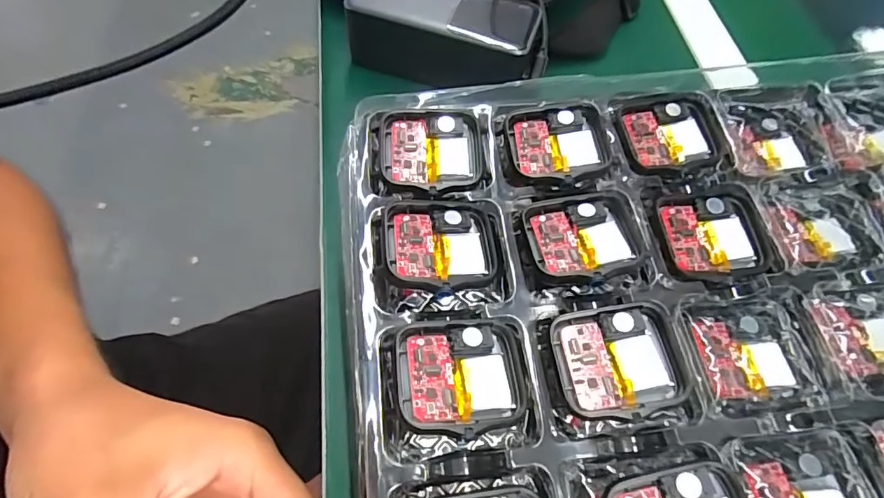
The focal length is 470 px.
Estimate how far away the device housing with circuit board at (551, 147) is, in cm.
20.5
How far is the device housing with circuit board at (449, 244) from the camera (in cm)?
18.1
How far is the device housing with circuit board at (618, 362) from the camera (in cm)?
16.4
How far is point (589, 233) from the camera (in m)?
0.179
